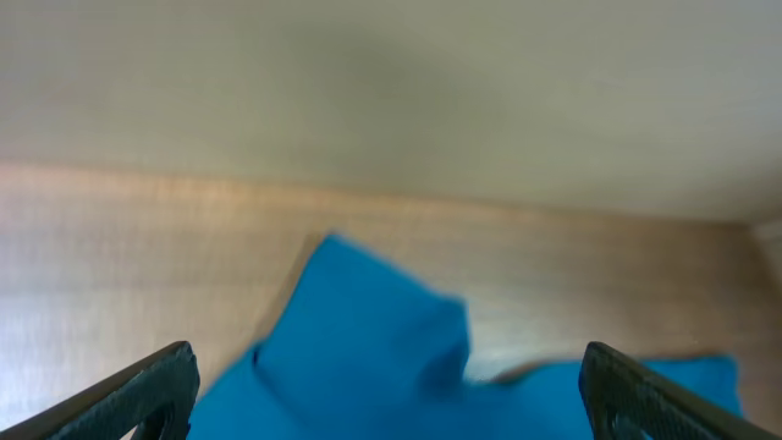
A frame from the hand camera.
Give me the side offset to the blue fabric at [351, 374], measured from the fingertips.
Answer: 0.034 meters left
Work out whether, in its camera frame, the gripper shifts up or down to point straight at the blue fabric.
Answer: Down
